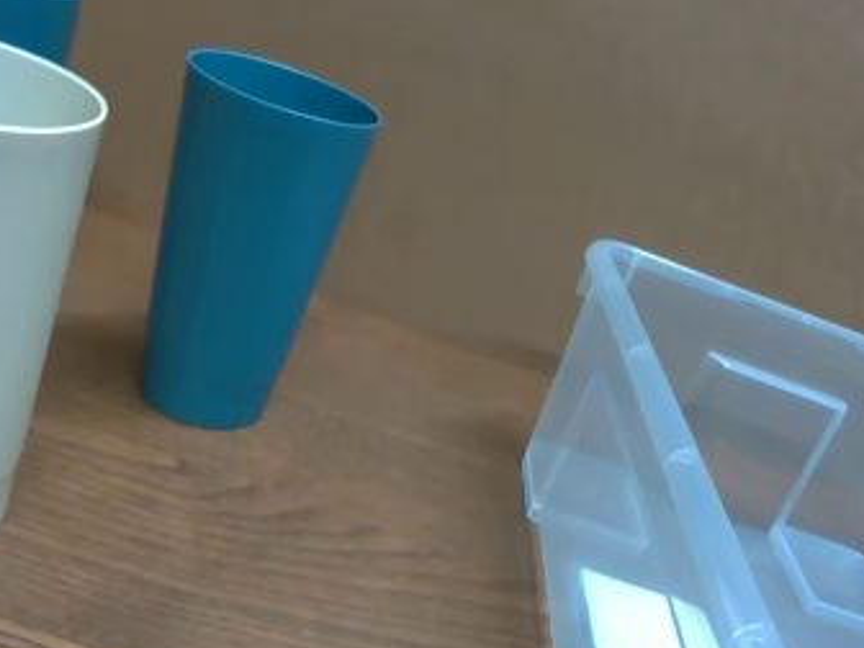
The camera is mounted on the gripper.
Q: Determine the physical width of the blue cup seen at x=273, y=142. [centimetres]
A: 7
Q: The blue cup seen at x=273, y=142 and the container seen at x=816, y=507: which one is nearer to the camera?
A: blue cup
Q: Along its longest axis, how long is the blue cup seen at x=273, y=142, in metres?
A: 0.18
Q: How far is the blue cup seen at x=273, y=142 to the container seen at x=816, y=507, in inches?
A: 16
